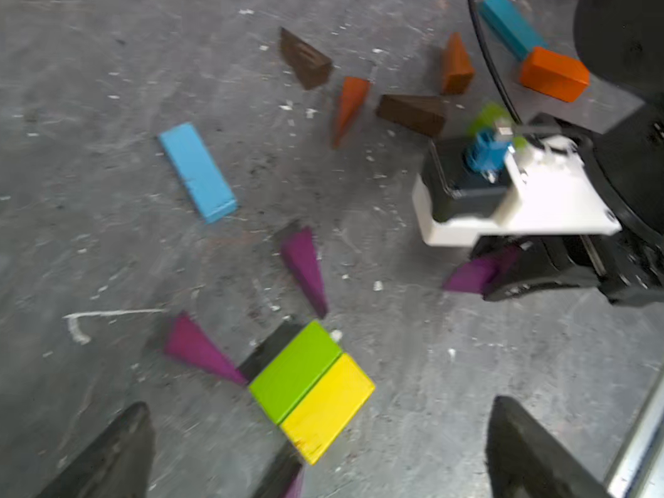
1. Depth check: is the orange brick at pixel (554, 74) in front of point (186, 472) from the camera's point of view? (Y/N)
N.
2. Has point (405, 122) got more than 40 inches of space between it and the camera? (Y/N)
N.
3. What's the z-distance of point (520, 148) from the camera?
Maybe 0.203 meters.
